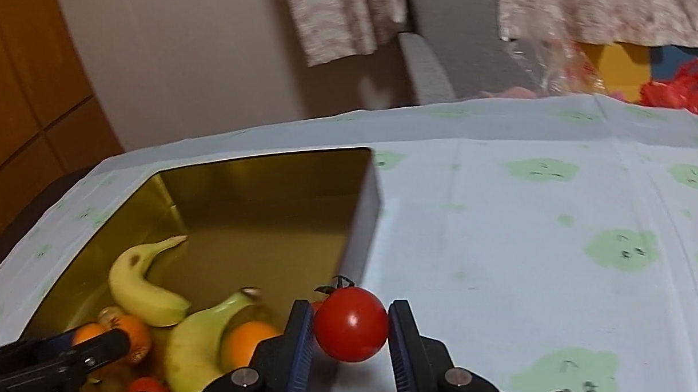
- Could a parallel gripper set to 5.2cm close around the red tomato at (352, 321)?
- yes
